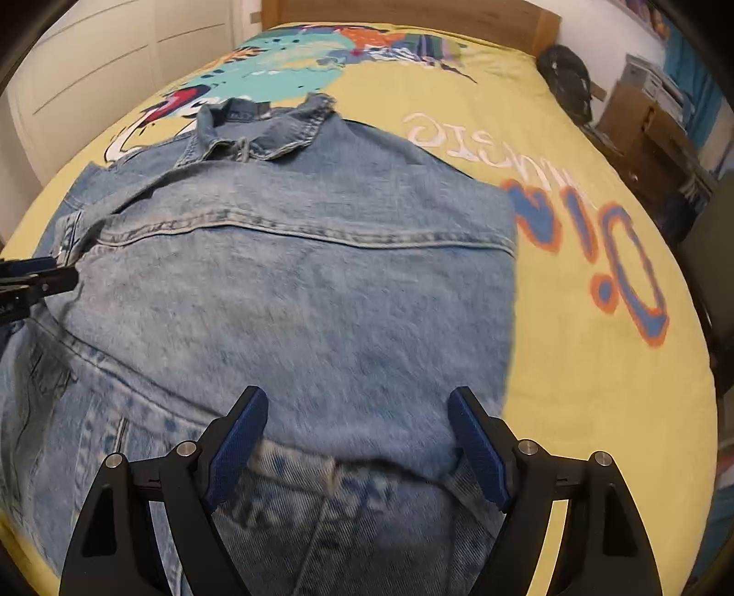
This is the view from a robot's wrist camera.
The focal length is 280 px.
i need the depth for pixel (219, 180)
0.176 metres
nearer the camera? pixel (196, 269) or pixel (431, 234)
pixel (196, 269)
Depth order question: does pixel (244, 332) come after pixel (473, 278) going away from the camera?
no
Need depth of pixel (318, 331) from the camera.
0.124 metres
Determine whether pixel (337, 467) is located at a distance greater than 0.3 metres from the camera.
no
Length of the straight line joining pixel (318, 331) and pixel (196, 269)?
0.080 metres
